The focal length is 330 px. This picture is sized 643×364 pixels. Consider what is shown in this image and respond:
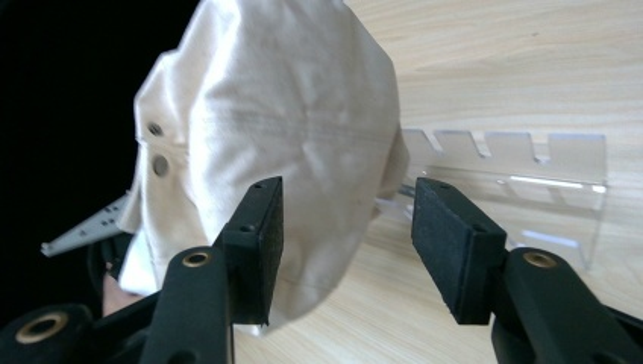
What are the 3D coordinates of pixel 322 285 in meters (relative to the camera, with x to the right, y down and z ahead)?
(0.001, 0.062, 0.196)

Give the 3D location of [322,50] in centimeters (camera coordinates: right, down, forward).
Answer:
(0.1, -7.1, 18.0)

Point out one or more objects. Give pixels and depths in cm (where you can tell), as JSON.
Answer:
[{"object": "clear rack", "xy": [523, 166]}, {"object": "bench", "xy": [523, 61], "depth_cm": 30.6}, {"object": "white cap", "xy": [281, 129], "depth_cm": 16.8}]

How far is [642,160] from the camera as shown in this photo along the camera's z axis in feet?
0.735

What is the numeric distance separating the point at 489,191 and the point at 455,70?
14.7 cm

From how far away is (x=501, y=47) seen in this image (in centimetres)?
32.7

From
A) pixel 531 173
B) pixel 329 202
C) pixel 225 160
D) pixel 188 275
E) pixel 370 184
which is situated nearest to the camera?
pixel 188 275

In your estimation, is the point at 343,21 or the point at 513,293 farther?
the point at 343,21

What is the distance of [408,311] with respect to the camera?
0.283 meters

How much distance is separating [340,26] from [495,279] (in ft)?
0.533

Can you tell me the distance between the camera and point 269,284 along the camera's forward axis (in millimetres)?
82

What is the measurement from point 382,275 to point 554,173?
0.164 metres

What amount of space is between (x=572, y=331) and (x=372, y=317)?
10.66 inches

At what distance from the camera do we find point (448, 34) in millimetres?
378

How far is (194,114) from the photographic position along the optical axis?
0.159 m

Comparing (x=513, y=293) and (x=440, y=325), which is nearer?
(x=513, y=293)

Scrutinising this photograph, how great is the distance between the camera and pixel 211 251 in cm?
7.2

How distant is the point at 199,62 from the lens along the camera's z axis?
0.190 m
